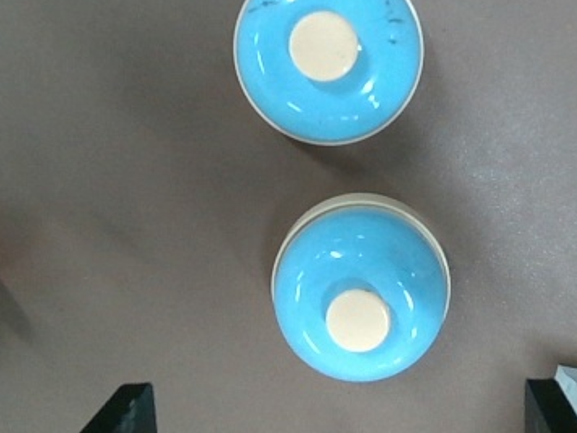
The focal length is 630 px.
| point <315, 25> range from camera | 0.175 m |
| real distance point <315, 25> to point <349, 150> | 0.058 m |
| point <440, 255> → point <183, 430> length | 0.120 m |
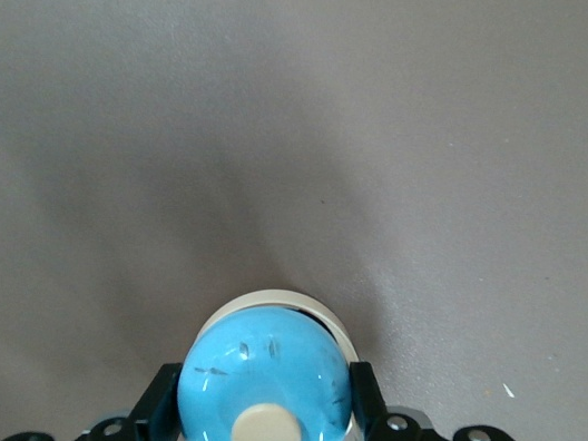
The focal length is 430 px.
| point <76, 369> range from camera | 0.161 m |
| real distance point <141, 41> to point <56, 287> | 0.098 m |
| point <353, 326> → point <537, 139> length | 0.101 m |
